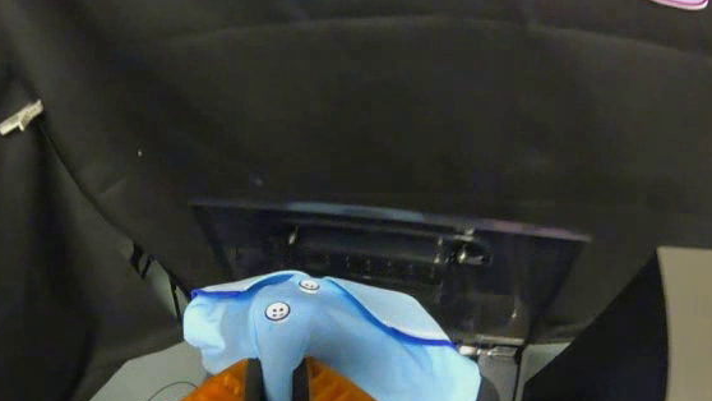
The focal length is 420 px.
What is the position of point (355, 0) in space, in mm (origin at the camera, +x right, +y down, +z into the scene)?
(10, -309, 509)

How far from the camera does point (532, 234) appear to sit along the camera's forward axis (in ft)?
1.046

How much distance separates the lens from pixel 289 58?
584mm

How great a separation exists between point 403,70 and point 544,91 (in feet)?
0.721

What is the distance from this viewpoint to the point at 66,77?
0.602 m

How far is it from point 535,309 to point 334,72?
454mm

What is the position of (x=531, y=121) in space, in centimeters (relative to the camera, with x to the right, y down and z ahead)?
(28.3, -13.9, 61.5)

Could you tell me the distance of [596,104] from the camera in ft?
1.864

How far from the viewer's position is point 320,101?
2.085ft

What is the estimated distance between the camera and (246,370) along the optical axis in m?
0.127

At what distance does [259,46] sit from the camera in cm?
57.1

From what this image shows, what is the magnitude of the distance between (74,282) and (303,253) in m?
0.823

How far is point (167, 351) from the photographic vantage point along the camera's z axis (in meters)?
1.171

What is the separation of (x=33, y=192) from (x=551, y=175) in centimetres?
99.3

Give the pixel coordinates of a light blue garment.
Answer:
(346, 335)

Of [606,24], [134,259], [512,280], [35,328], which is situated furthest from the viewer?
[134,259]

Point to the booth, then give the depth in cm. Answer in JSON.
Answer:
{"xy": [282, 93], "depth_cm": 63.1}

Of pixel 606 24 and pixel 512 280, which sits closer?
pixel 512 280

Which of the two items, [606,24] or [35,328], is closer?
[606,24]
